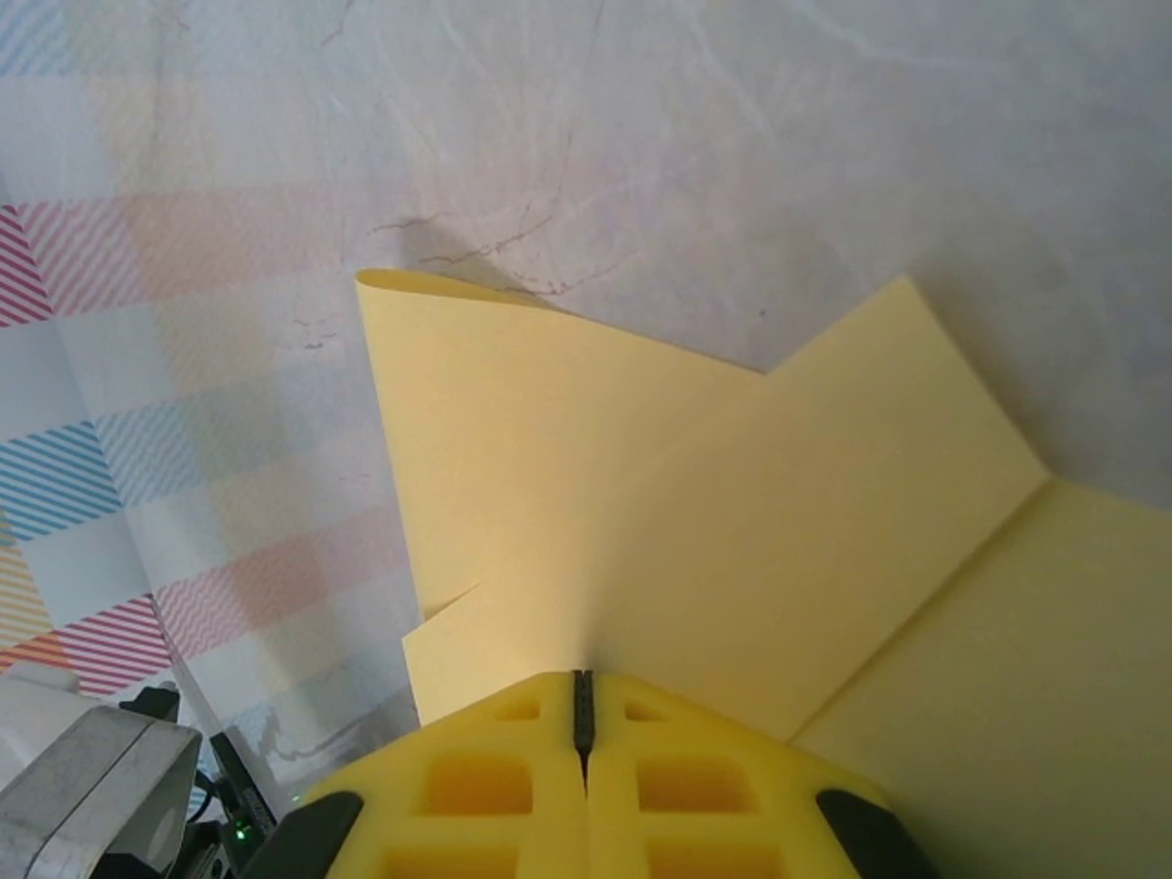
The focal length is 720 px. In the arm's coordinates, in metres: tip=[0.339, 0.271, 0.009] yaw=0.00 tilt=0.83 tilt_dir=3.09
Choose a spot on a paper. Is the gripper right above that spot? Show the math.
Paper: pixel (733, 515)
Going straight down, the gripper lands at: (604, 702)
Offset right in the picture ≈ 0.020 m
Offset up in the picture ≈ 0.038 m
Picture right, in the arm's axes = (cos(yaw), sin(yaw)) = (cos(0.00), sin(0.00)) = (1.000, 0.000)
Picture up, in the arm's axes = (-sin(yaw), cos(yaw)) = (0.000, 1.000)
Move = offset right * picture right + offset up * picture up = 0.020 * (1.000, 0.000) + 0.038 * (0.000, 1.000) = (0.020, 0.038) m
Target = tip + move = (0.339, 0.271) + (0.020, 0.038) = (0.359, 0.309) m
Distance to move = sqrt(0.020^2 + 0.038^2) = 0.043 m
Lined up (within 0.02 m)? 0.043 >= 0.02, so no
